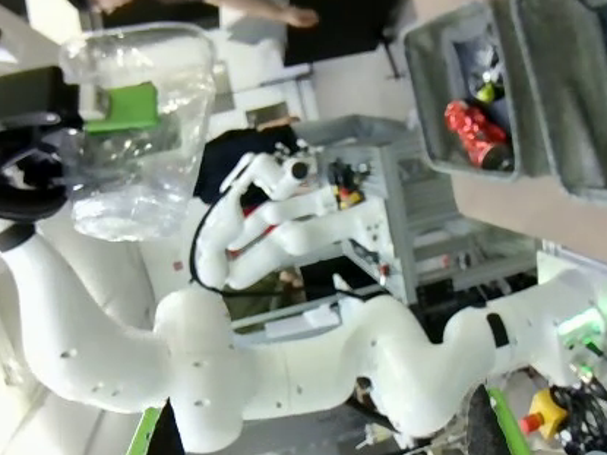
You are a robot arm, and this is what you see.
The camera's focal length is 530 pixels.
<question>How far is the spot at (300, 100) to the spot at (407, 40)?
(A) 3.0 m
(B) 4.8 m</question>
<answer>B</answer>
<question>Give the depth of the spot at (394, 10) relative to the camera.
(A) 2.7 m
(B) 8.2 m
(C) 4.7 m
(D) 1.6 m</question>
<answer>A</answer>
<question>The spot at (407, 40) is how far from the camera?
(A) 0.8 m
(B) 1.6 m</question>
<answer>A</answer>
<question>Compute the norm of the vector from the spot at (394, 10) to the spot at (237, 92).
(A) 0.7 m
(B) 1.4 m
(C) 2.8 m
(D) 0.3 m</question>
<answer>C</answer>
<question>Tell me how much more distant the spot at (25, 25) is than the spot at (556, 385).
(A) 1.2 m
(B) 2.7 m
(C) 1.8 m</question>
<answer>B</answer>
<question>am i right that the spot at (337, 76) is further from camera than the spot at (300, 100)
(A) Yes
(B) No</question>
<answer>B</answer>
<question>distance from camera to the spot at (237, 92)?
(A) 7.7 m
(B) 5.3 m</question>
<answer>B</answer>
